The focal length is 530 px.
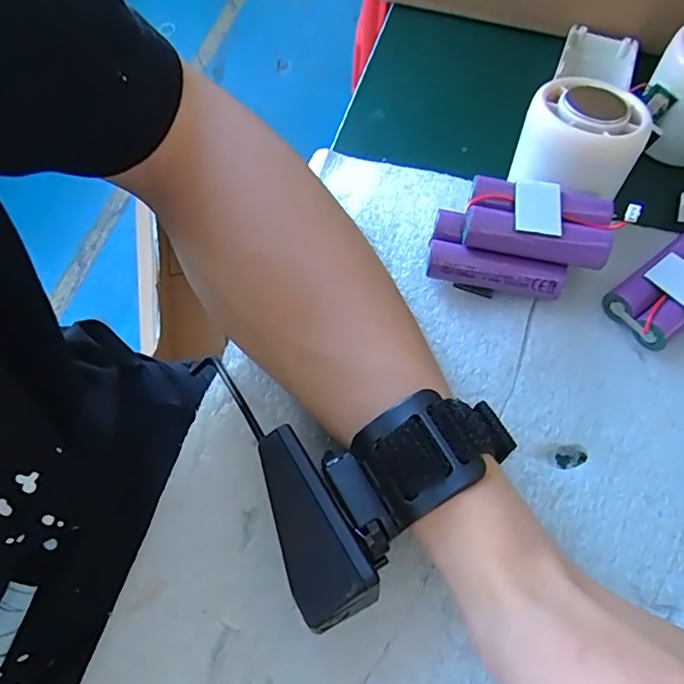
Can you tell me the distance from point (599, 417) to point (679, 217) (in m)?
0.123

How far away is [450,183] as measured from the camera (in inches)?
11.78

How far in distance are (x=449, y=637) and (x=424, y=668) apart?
0.049 feet

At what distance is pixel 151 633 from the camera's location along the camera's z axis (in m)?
0.200

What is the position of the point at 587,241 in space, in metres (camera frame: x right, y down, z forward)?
(0.112, -0.045, 0.239)

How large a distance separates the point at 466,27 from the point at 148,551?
0.372 m

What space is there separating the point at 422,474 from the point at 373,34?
1382 mm

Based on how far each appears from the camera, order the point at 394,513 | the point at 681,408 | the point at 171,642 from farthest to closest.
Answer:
the point at 681,408, the point at 171,642, the point at 394,513

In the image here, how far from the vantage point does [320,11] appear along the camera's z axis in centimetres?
158.8

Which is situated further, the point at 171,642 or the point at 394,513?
the point at 171,642

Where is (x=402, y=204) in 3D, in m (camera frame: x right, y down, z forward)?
(0.034, -0.074, 0.293)

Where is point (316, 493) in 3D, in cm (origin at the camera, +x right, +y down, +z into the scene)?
(-0.9, 5.5, 19.0)

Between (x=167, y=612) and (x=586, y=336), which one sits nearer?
(x=167, y=612)

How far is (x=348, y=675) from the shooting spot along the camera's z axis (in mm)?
193

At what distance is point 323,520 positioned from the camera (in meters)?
0.184

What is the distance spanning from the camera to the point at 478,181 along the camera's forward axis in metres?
0.253

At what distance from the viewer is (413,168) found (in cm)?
30.4

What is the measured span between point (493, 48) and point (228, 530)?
0.348 meters

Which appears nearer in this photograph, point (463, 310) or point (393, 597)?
point (393, 597)

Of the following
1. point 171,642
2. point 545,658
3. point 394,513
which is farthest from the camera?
point 171,642

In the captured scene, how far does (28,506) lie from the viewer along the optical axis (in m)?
0.233

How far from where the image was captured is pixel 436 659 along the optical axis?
0.194 meters

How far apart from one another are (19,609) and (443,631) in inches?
7.66
